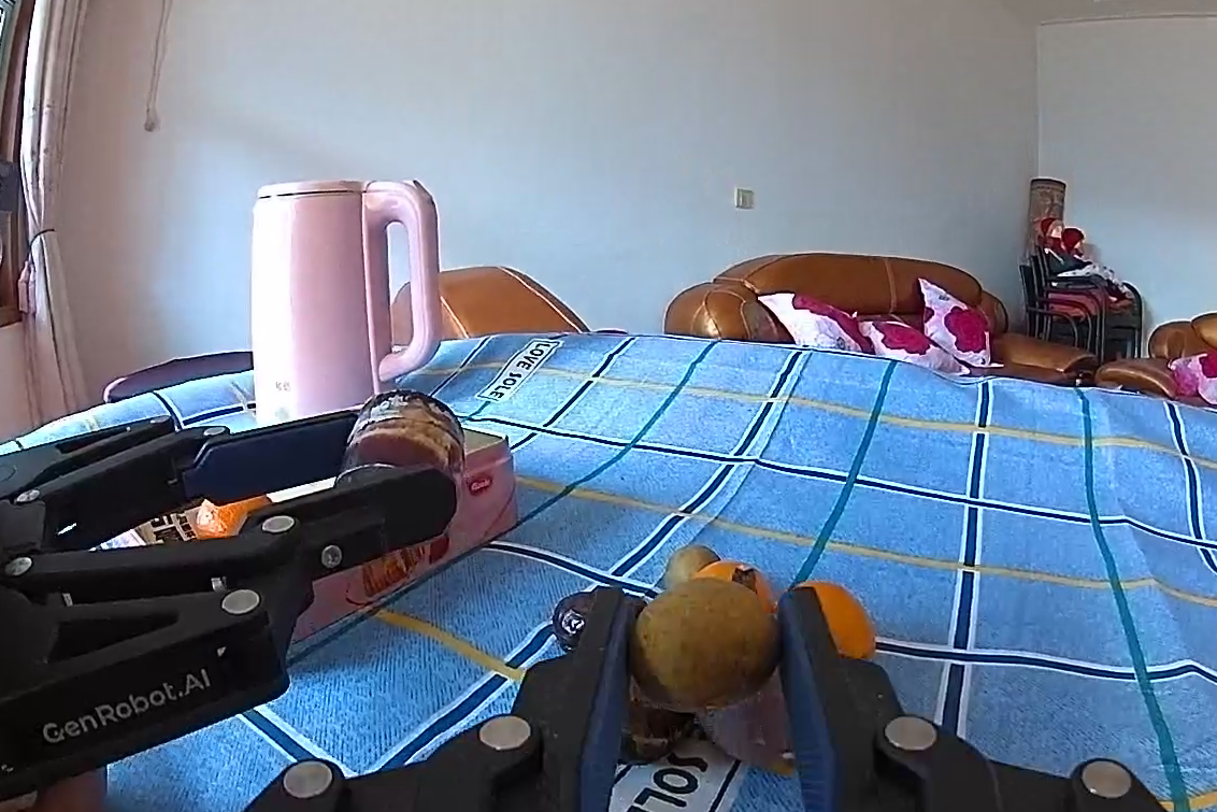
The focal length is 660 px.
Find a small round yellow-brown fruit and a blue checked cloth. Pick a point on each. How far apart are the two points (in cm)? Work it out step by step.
Small round yellow-brown fruit: at (705, 643), depth: about 10.7 cm
Blue checked cloth: at (1070, 566), depth: about 29.9 cm
Offset in the image plane: about 19.4 cm
Depth offset = 29.9 - 10.7 = 19.2 cm
Total distance = sqrt(offset in the image plane^2 + depth offset^2) = sqrt(19.4^2 + 19.2^2) = 27.3 cm
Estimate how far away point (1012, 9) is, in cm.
351.3
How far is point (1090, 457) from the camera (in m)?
0.391
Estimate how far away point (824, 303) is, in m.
2.601
